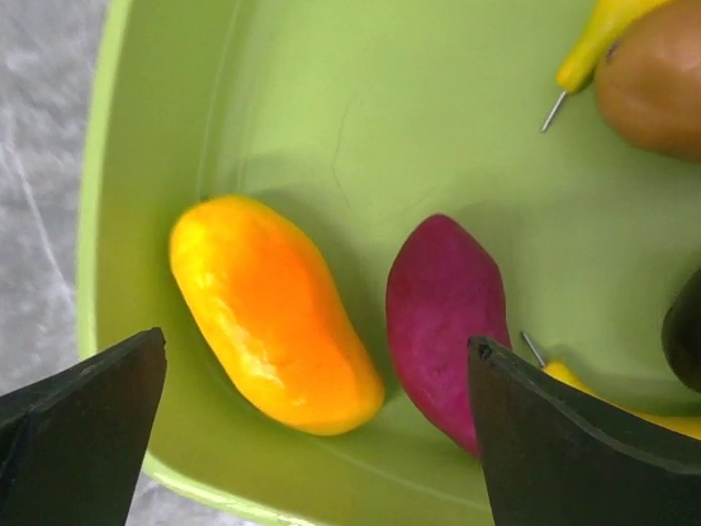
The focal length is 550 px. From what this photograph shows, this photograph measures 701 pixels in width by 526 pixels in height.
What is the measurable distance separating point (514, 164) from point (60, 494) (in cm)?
22.4

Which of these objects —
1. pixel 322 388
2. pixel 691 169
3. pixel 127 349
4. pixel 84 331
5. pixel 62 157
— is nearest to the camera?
pixel 127 349

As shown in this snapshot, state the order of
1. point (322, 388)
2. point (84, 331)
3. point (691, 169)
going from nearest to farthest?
point (84, 331), point (322, 388), point (691, 169)

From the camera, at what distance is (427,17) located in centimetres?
25.7

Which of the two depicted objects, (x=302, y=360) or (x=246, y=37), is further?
(x=246, y=37)

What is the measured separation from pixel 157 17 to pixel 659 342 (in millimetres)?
253

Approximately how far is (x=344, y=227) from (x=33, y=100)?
0.177 meters

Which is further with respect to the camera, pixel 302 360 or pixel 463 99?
pixel 463 99

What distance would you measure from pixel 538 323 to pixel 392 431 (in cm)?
8.4

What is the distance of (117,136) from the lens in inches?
7.97

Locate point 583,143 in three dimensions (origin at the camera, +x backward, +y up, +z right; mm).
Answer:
(-253, 54, 106)

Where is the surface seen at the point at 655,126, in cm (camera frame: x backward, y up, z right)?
(-20.9, 5.1, 11.4)

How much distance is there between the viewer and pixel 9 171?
286 millimetres

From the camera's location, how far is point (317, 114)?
0.864 ft

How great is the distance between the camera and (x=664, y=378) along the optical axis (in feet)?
0.827

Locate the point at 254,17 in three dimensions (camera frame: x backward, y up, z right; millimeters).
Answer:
(-256, 114, -45)

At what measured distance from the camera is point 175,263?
22.2cm

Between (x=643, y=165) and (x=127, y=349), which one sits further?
(x=643, y=165)

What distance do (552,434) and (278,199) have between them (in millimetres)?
197

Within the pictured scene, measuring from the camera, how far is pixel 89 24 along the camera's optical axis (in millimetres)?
277

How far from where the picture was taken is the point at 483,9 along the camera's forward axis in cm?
25.5

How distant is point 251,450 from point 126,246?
97mm

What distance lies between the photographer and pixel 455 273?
21.9 cm
